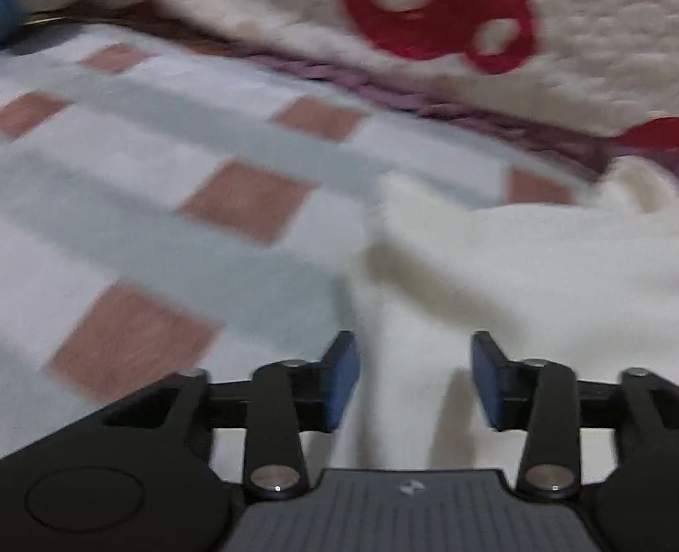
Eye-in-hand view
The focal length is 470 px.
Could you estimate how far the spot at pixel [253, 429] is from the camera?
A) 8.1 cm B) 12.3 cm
A
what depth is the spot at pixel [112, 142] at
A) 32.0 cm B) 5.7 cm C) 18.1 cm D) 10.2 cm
A
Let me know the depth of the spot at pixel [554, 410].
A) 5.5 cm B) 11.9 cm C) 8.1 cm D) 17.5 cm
C
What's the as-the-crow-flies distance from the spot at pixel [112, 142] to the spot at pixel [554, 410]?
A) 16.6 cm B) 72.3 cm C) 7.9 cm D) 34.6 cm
D
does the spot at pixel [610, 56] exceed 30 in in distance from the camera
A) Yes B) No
B
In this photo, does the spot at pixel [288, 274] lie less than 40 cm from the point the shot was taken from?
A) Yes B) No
A
